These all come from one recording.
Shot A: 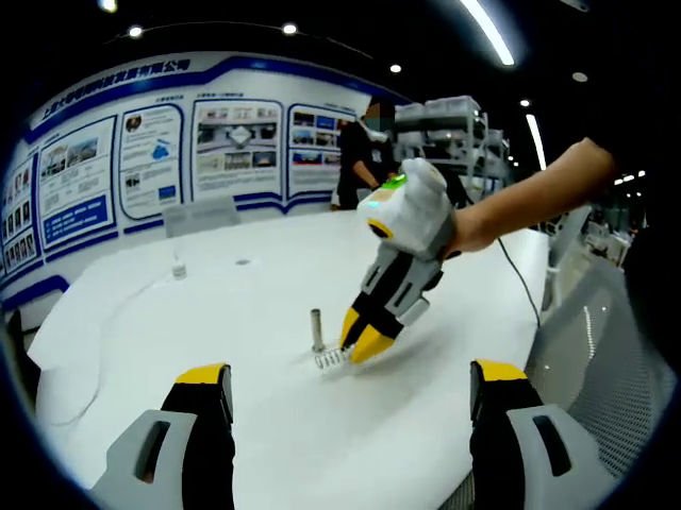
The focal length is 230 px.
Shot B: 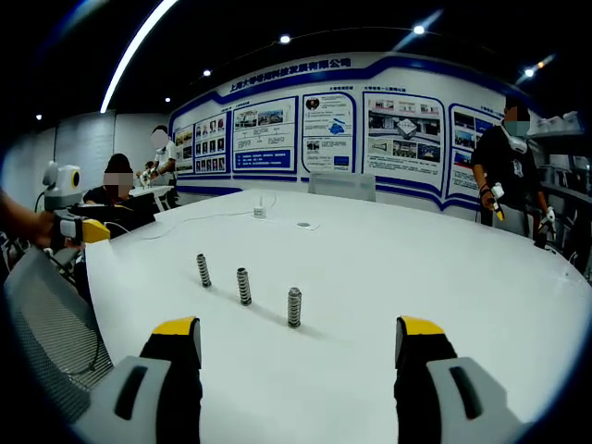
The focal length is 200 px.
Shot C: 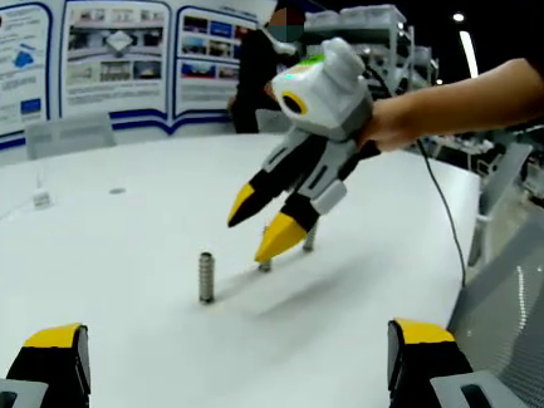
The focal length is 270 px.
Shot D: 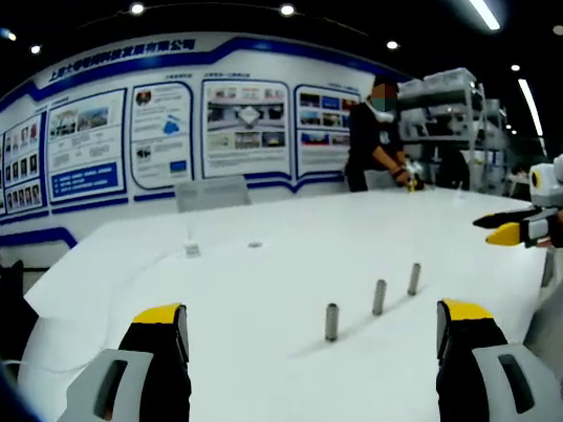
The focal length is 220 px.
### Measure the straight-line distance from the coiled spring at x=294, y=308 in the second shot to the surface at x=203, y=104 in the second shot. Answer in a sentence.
The direct distance between the coiled spring at x=294, y=308 in the second shot and the surface at x=203, y=104 in the second shot works out to 408.4 centimetres.

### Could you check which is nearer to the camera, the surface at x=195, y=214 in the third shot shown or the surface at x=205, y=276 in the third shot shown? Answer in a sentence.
Depth-wise, of the surface at x=195, y=214 in the third shot shown and the surface at x=205, y=276 in the third shot shown, the nearer is the surface at x=205, y=276 in the third shot shown.

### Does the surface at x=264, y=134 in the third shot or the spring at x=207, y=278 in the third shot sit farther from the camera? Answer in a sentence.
Ranking the surface at x=264, y=134 in the third shot and the spring at x=207, y=278 in the third shot by depth, the farther comes out as the surface at x=264, y=134 in the third shot.

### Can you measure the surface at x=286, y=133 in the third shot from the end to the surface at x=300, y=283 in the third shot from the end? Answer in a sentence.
A string stretched from the surface at x=286, y=133 in the third shot from the end to the surface at x=300, y=283 in the third shot from the end would measure 244.2 centimetres.

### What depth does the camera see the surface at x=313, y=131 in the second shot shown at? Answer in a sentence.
From the lens, the surface at x=313, y=131 in the second shot shown is about 219.1 centimetres away.

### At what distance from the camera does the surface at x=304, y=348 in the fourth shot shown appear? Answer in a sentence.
The depth of the surface at x=304, y=348 in the fourth shot shown is 24.2 centimetres.

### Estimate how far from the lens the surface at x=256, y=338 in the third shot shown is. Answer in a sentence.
The distance between the lens and the surface at x=256, y=338 in the third shot shown is 22.1 centimetres.

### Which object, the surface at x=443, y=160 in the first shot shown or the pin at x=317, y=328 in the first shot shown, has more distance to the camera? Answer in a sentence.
Looking at the surface at x=443, y=160 in the first shot shown and the pin at x=317, y=328 in the first shot shown, the one further back is the surface at x=443, y=160 in the first shot shown.

